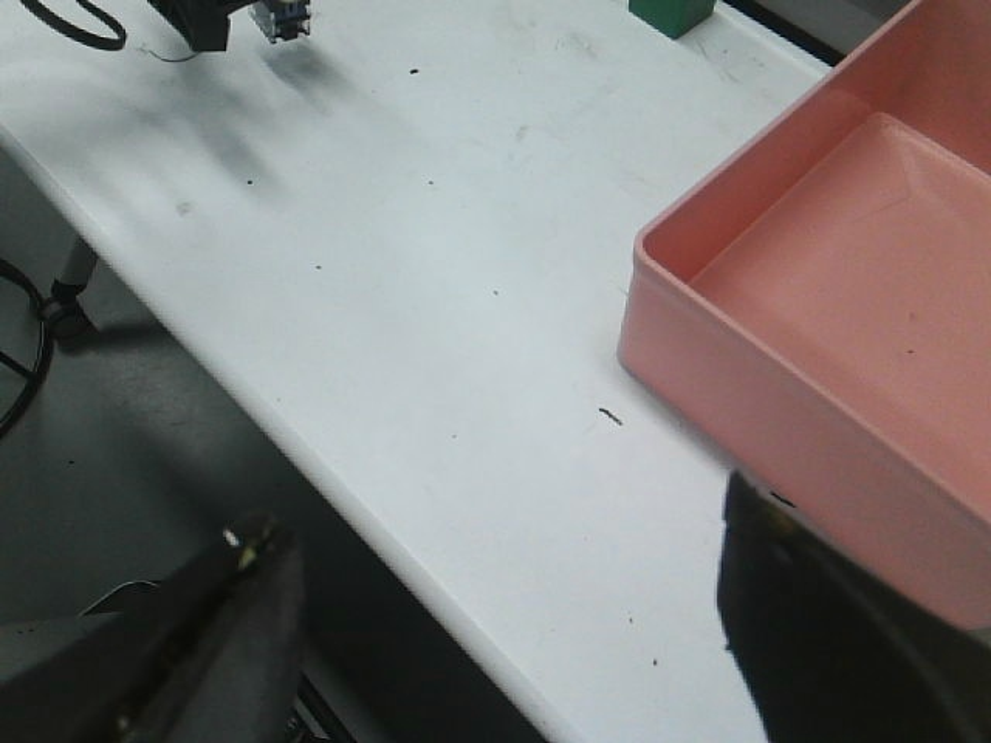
the pink bin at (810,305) left-right offset from the fingertips (mm; positive means right) ... 185
the pink bin forward offset from fingertips along the tool axis (mm) ... 342
